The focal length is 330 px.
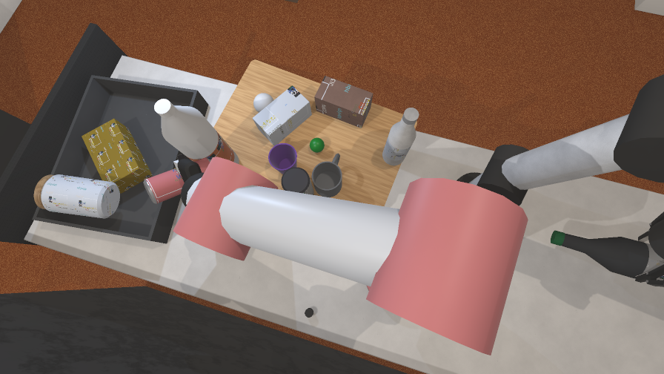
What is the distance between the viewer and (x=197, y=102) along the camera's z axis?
0.872m

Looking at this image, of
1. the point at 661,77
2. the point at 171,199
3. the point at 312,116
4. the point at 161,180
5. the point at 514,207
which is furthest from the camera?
the point at 312,116

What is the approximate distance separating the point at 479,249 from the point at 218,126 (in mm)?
821

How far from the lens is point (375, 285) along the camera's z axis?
28.8 centimetres

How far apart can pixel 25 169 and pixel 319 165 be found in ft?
2.368

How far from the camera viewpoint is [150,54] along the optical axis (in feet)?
5.899

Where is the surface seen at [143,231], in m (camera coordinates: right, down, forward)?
(-0.485, 0.115, 0.840)

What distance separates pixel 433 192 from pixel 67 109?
1.003 meters

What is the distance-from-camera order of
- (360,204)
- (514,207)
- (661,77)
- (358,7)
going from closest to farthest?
(514,207) < (360,204) < (661,77) < (358,7)

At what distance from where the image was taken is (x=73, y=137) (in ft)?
2.791

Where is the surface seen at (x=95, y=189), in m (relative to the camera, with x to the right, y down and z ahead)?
(-0.537, 0.006, 0.740)

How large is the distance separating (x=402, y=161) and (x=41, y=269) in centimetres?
171.6

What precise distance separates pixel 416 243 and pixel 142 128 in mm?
910

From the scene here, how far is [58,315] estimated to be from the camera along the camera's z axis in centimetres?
82.1

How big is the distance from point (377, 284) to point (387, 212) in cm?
7.1

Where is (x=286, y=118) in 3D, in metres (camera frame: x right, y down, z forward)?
(-0.117, -0.176, 0.836)

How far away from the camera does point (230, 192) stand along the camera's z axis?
44.2 centimetres

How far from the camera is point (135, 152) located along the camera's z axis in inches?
34.01

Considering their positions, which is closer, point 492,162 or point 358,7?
point 492,162

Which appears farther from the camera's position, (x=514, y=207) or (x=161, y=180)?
(x=161, y=180)

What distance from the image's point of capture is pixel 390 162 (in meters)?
0.851

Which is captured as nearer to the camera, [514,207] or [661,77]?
[514,207]

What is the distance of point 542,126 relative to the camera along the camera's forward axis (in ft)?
5.329
